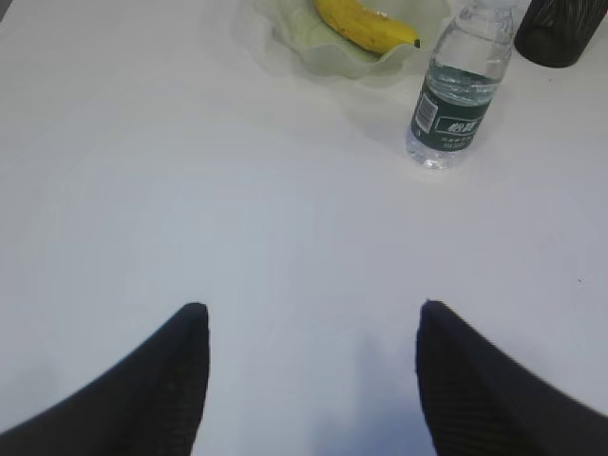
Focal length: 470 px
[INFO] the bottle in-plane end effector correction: Right: 12 cm, then up: 6 cm.
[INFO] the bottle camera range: 36 cm.
